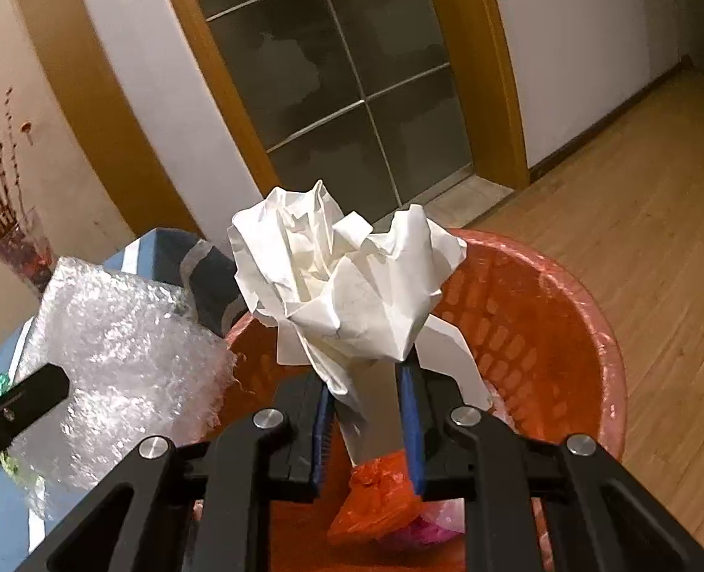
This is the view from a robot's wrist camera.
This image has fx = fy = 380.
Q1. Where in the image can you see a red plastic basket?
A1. x=567, y=343

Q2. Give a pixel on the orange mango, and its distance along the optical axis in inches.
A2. Not in the image.

